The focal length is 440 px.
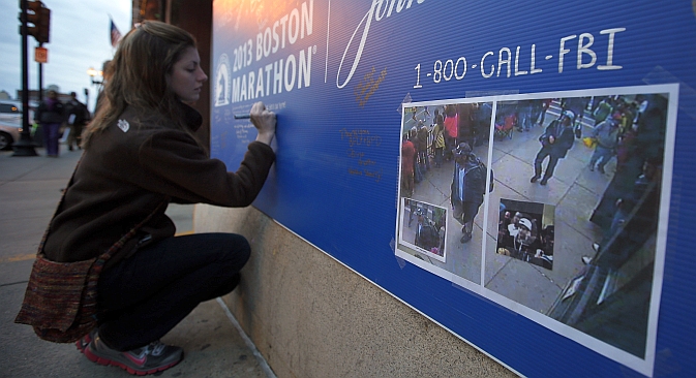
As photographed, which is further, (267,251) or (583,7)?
(267,251)

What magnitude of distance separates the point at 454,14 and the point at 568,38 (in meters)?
0.34

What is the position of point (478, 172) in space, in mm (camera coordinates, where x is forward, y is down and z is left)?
(1009, -37, -300)

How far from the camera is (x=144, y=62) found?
2.05 meters

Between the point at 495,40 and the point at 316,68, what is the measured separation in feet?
3.11

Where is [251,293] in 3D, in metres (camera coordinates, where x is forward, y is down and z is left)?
(2.45, 0.59, 0.54)

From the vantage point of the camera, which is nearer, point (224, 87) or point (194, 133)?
point (194, 133)

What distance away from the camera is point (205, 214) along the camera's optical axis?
3588mm

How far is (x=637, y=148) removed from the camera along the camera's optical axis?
0.72 m

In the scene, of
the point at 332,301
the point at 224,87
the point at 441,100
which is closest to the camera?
the point at 441,100

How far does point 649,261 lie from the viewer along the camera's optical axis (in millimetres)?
709

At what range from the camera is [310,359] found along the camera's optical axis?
178 centimetres

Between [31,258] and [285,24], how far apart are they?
335 cm

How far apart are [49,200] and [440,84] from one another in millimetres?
7020

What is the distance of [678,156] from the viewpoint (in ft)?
2.21

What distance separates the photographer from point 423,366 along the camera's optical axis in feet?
3.92

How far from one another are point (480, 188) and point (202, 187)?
132cm

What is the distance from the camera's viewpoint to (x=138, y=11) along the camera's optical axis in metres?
7.20

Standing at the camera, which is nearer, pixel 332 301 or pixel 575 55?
pixel 575 55

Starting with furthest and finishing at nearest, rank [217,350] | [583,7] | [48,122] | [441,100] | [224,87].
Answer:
[48,122] > [224,87] > [217,350] > [441,100] > [583,7]

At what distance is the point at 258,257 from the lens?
2.42 metres

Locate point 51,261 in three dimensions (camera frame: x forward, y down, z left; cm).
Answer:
(192, 32, 130)

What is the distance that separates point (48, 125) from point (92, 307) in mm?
11911
